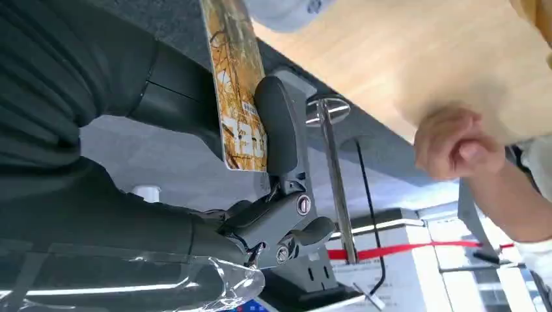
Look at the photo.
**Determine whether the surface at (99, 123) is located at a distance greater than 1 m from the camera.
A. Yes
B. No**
A. Yes

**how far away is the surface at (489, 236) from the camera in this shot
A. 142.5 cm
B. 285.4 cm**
B. 285.4 cm

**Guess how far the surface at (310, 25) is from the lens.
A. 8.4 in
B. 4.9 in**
A. 8.4 in

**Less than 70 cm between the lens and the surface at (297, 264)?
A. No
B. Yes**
A. No

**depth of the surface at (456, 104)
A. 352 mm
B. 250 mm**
A. 352 mm

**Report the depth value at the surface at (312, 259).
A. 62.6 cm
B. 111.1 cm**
B. 111.1 cm

